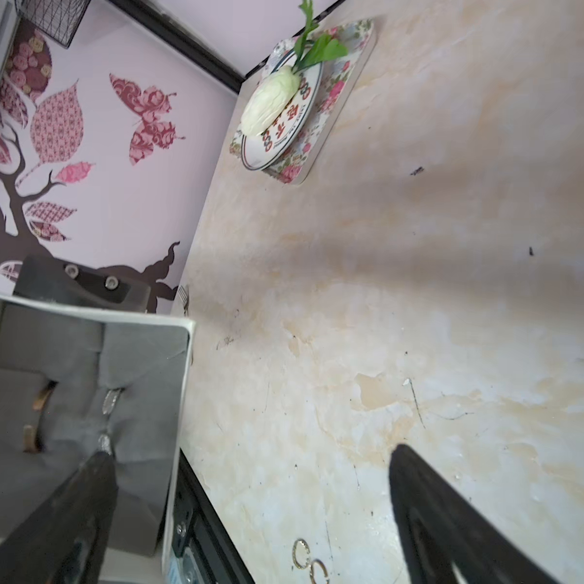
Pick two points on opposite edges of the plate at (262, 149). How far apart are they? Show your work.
Actual span ≈ 16.9 cm
Opposite edges: (243, 164), (318, 85)
Apparent span = √((318 − 243)² + (164 − 85)²) = 109 px
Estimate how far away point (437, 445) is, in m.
0.233
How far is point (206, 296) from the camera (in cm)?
62.0
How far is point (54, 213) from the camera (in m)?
0.674
